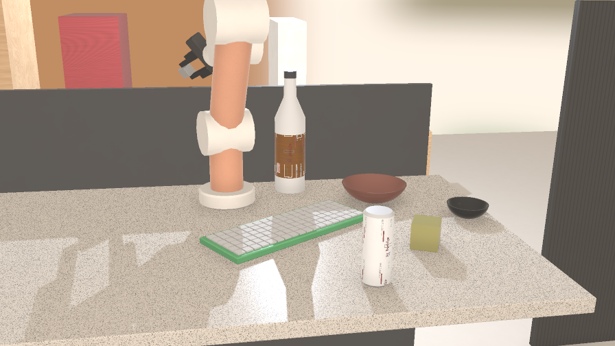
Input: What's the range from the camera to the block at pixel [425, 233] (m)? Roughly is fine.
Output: 1.2
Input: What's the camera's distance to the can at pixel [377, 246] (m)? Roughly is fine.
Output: 1.0
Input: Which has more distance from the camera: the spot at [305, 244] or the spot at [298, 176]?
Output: spot at [298, 176]
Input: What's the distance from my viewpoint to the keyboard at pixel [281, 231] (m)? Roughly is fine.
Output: 1.2
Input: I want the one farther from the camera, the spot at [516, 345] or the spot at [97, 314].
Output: spot at [516, 345]
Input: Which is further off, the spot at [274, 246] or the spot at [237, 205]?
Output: spot at [237, 205]
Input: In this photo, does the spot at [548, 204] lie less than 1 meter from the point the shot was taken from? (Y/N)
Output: N
